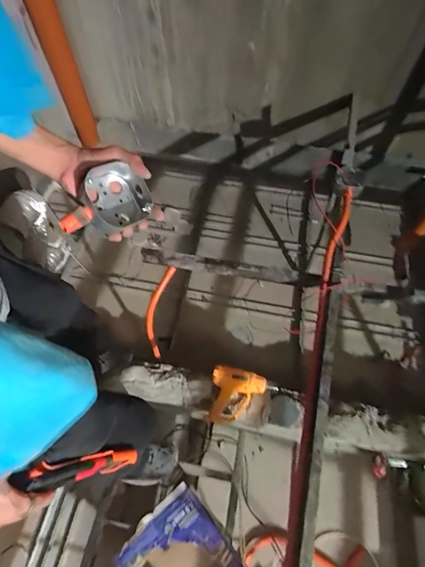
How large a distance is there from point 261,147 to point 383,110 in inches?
29.56

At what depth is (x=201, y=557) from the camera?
889 millimetres

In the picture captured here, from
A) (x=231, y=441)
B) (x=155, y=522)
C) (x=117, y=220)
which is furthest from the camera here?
(x=231, y=441)

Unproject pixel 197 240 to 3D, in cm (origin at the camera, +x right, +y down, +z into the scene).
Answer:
(-9.7, -27.1, 198.2)

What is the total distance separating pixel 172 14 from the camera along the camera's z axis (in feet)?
4.388

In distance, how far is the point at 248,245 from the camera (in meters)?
1.928

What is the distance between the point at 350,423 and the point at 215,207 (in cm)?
165.9

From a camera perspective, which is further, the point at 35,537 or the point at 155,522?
the point at 35,537

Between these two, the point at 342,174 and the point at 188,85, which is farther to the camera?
the point at 188,85

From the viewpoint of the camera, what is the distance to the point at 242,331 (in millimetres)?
1728

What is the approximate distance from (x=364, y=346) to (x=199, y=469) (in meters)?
1.158

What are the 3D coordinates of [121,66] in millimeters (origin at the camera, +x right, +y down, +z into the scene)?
(-453, -1082, 1576)

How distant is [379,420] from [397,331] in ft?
2.550

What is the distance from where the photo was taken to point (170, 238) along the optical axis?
202.9cm

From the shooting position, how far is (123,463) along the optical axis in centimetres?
56.7

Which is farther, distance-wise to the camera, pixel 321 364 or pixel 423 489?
pixel 423 489

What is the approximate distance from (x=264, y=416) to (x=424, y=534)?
0.735 meters

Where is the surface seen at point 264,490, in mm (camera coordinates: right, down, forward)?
(208, 828, 1264)

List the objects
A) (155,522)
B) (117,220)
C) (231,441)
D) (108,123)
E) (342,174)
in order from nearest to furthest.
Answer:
(117,220) → (155,522) → (342,174) → (231,441) → (108,123)

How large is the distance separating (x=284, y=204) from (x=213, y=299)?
0.938m

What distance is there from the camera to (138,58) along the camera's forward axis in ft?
4.955

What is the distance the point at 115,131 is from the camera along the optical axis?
2121mm

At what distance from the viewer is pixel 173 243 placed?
2.015 m
